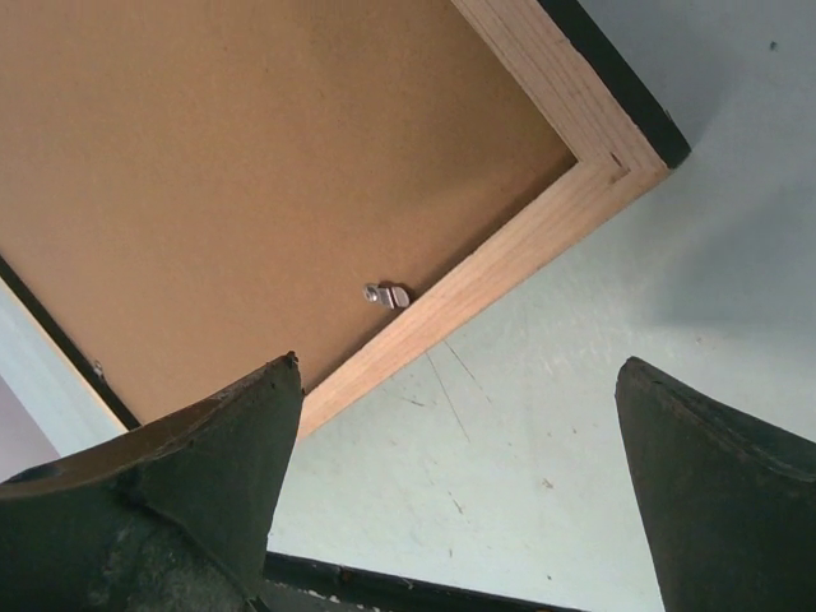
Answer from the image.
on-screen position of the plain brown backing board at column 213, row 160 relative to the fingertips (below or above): Above.
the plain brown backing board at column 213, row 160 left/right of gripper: Left.
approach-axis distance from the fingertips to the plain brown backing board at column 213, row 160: 10.1cm.
